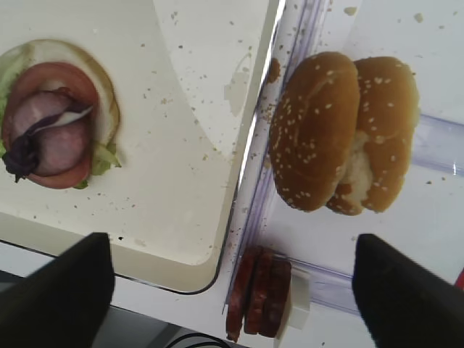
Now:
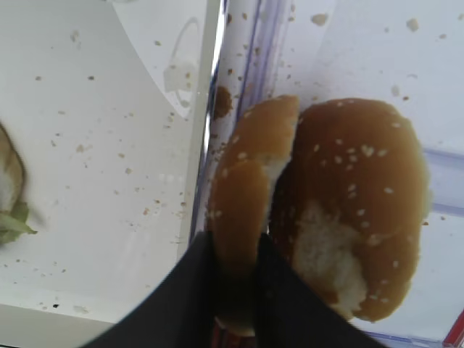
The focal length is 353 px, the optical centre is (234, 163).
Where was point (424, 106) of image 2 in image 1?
[428, 80]
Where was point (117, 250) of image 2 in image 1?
[178, 190]
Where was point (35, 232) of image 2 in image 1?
[120, 166]
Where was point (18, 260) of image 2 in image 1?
[99, 194]
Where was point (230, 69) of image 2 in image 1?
[281, 45]
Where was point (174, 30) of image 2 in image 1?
[244, 14]
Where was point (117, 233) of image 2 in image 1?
[179, 175]
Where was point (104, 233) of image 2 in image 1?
[169, 173]
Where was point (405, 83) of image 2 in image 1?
[414, 62]
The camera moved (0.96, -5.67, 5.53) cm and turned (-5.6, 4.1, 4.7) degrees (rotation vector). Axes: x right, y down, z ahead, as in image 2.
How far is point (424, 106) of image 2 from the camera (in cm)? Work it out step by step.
Same point in image 1: (428, 80)
Lens distortion: small
Without the rotation = (428, 80) rotated by (5.6, -4.1, -4.7) degrees = (393, 32)
Disparity in y = 32 − 106 = -74 px
Pixels from centre = 32 − 163 = -131 px
Depth = (focal length × move down − pixels from centre × move ahead) ÷ disparity = (353 × (-5.67) − (-131) × 5.53) ÷ (-74) = (-2001.51 − (-724.43)) ÷ (-74) = -1277.08 ÷ (-74) = 17.3 cm
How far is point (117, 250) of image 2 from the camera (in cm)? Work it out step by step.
Same point in image 1: (178, 190)
Lens distortion: small
Without the rotation = (178, 190) rotated by (5.6, -4.1, -4.7) degrees = (153, 161)
Disparity in y = 161 − 250 = -89 px
Pixels from centre = 161 − 163 = -2 px
Depth = (focal length × move down − pixels from centre × move ahead) ÷ disparity = (353 × (-5.67) − (-2) × 5.53) ÷ (-89) = (-2001.51 − (-11.06)) ÷ (-89) = -1990.45 ÷ (-89) = 22.4 cm
